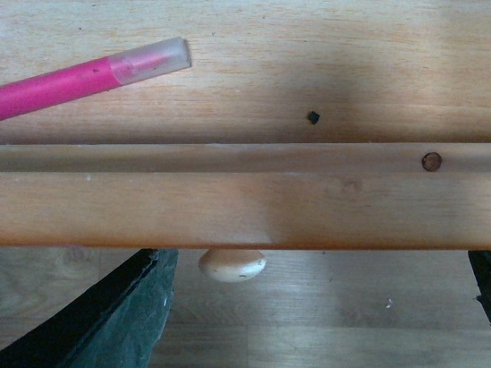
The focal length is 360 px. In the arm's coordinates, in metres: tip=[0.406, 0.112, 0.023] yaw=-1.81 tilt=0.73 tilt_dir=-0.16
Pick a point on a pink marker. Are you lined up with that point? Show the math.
Pink marker: pixel (90, 79)
Spot straight below the gripper: (314, 237)
Offset right in the picture ~ -0.100 m
Offset up in the picture ~ 0.067 m
Picture right, in the arm's axes = (cos(yaw), sin(yaw)) = (cos(-1.81), sin(-1.81)) = (-0.237, -0.972)
Picture up, in the arm's axes = (-sin(yaw), cos(yaw)) = (0.972, -0.237)
Move = offset right * picture right + offset up * picture up = -0.100 * (-0.237, -0.972) + 0.067 * (0.972, -0.237) = (0.089, 0.081) m
Target = tip + move = (0.406, 0.112) + (0.089, 0.081) = (0.495, 0.193) m
Length of the move = sqrt(0.089**2 + 0.081**2) = 0.120 m
Lined up (within 0.02 m)? 0.120 >= 0.02, so no
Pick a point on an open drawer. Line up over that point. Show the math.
Open drawer: pixel (286, 198)
Spot straight below the gripper: (314, 237)
Offset right in the picture ~ -0.006 m
Offset up in the picture ~ 0.008 m
Picture right, in the arm's axes = (cos(yaw), sin(yaw)) = (cos(-1.81), sin(-1.81)) = (-0.237, -0.972)
Picture up, in the arm's axes = (-sin(yaw), cos(yaw)) = (0.972, -0.237)
Move = offset right * picture right + offset up * picture up = -0.006 * (-0.237, -0.972) + 0.008 * (0.972, -0.237) = (0.009, 0.004) m
Target = tip + move = (0.406, 0.112) + (0.009, 0.004) = (0.415, 0.116) m
Length of the move = sqrt(0.009**2 + 0.004**2) = 0.010 m
Lined up before moving (within 0.02 m)? 0.010 < 0.02, so yes
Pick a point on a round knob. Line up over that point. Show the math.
Round knob: pixel (233, 264)
Spot straight below the gripper: (314, 237)
Offset right in the picture ~ -0.027 m
Offset up in the picture ~ -0.010 m
Picture right, in the arm's axes = (cos(yaw), sin(yaw)) = (cos(-1.81), sin(-1.81)) = (-0.237, -0.972)
Picture up, in the arm's axes = (-sin(yaw), cos(yaw)) = (0.972, -0.237)
Move = offset right * picture right + offset up * picture up = -0.027 * (-0.237, -0.972) + (-0.010) * (0.972, -0.237) = (-0.003, 0.029) m
Target = tip + move = (0.406, 0.112) + (-0.003, 0.029) = (0.403, 0.141) m
Length of the move = sqrt((-0.003)**2 + 0.029**2) = 0.029 m
Lined up before moving (within 0.02 m)? 0.029 >= 0.02, so no
